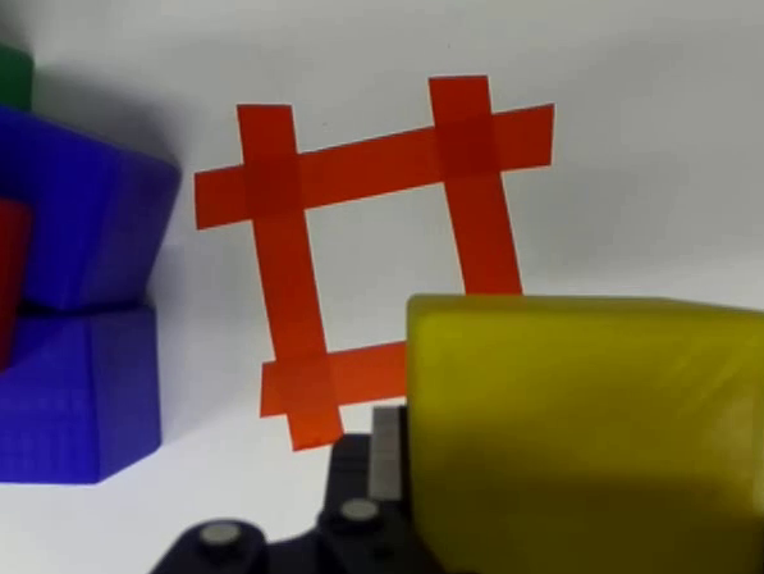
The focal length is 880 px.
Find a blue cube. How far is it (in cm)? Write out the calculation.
Location: (96, 188)
Opposite edges: (23, 296), (77, 133)
Apparent size = sqrt((77 - 23)^2 + (296 - 133)^2) = 172 px
Real size ≈ 4.9 cm
Distance from the camera = focal length * real size / apparent size = 880 * 4.9 / 172 = 25.1 cm
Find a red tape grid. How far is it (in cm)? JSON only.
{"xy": [477, 144], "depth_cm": 27.6}
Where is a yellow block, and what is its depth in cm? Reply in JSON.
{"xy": [585, 400], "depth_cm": 12.7}
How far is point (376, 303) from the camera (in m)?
0.29
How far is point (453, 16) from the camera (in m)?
0.27
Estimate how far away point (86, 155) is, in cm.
24.5
